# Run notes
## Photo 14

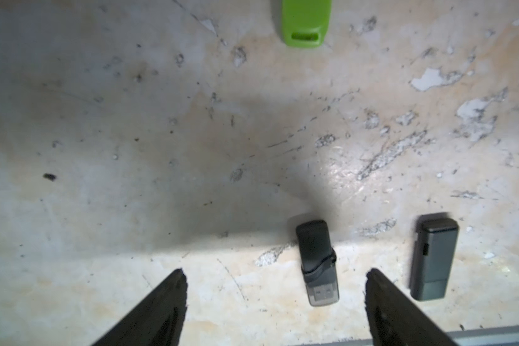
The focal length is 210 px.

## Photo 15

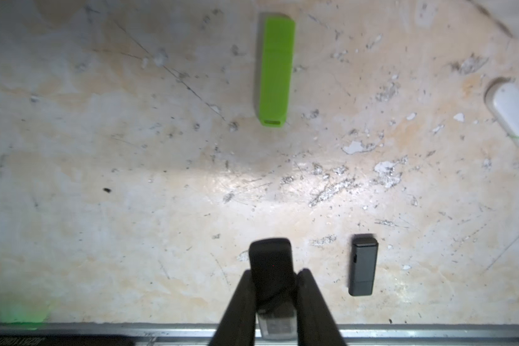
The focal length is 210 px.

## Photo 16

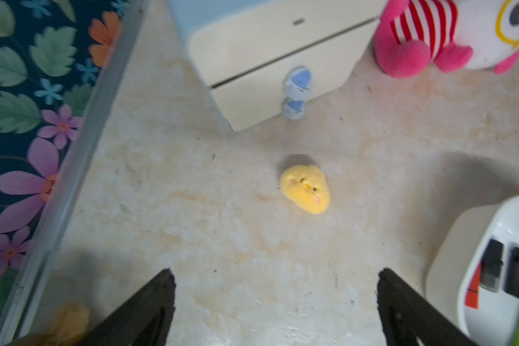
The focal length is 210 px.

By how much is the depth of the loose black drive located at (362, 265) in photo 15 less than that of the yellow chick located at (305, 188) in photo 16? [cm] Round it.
7 centimetres
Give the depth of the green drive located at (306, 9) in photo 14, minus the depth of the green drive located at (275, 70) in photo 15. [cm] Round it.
-5 centimetres
